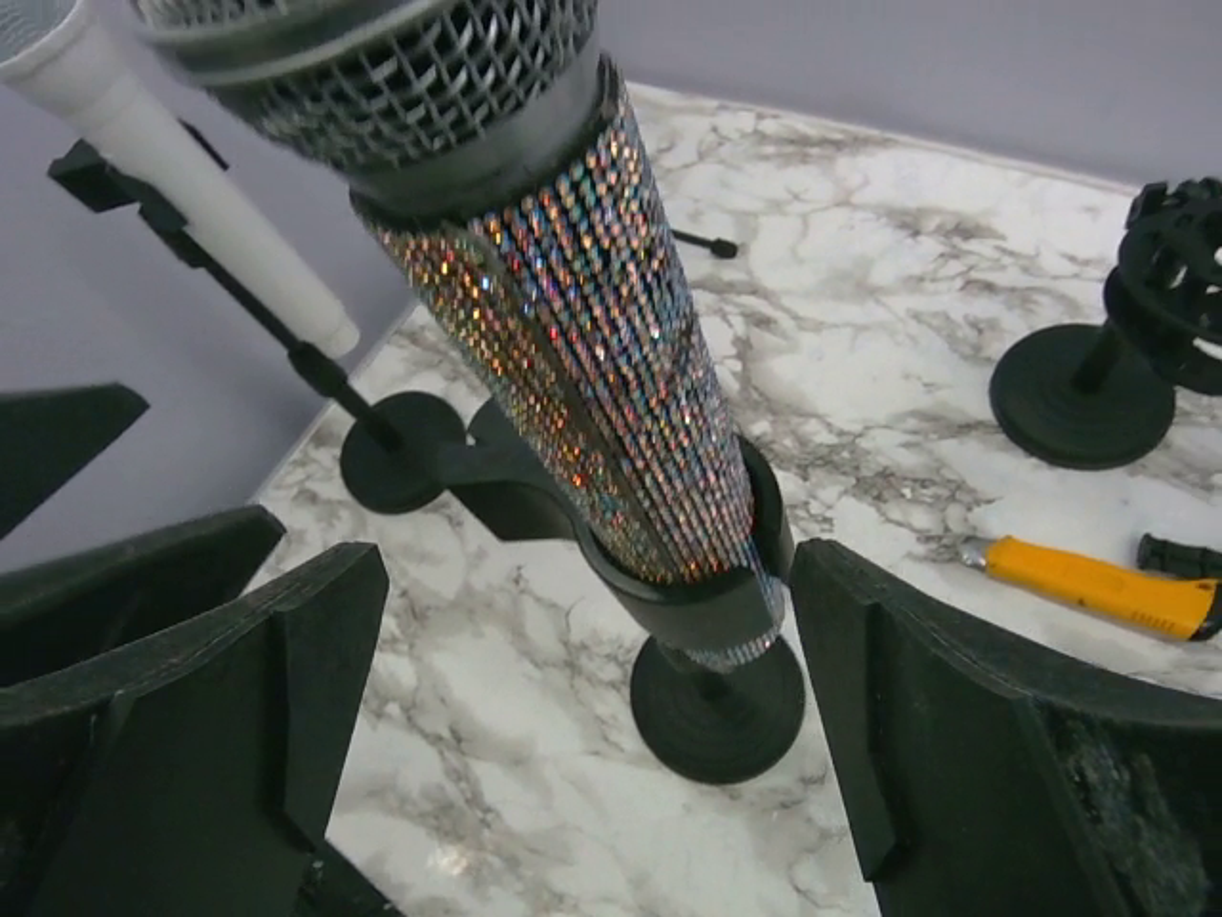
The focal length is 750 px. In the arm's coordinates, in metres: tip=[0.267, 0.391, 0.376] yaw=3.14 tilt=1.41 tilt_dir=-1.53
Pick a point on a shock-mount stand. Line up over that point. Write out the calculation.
Shock-mount stand: at (718, 726)
Where the gripper would land: (749, 787)
Error right in the image: about -0.014 m
Error up in the image: about 0.033 m
Image right, in the arm's axes = (cos(yaw), sin(yaw)) = (cos(3.14), sin(3.14)) = (-1.000, 0.002)
Image up, in the arm's axes = (-sin(yaw), cos(yaw)) = (-0.002, -1.000)
Move = error right * image right + error up * image up = -0.014 * (-1.000, 0.002) + 0.033 * (-0.002, -1.000) = (0.014, -0.033) m
New position = tip + move = (0.267, 0.391) + (0.014, -0.033) = (0.281, 0.358) m
Distance to move = sqrt(0.014^2 + (-0.033)^2) = 0.036 m
Lined up to begin with (within 0.02 m)? 0.036 >= 0.02, so no
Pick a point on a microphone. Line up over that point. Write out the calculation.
Microphone: at (62, 58)
Where the gripper would land: (749, 787)
Error right in the image: about -0.204 m
Error up in the image: about 0.221 m
Image right, in the arm's axes = (cos(yaw), sin(yaw)) = (cos(3.14), sin(3.14)) = (-1.000, 0.002)
Image up, in the arm's axes = (-sin(yaw), cos(yaw)) = (-0.002, -1.000)
Move = error right * image right + error up * image up = -0.204 * (-1.000, 0.002) + 0.221 * (-0.002, -1.000) = (0.204, -0.221) m
New position = tip + move = (0.267, 0.391) + (0.204, -0.221) = (0.471, 0.170) m
Distance to move = sqrt(0.204^2 + (-0.221)^2) = 0.301 m
Lined up to begin with (within 0.02 m)? 0.301 >= 0.02, so no
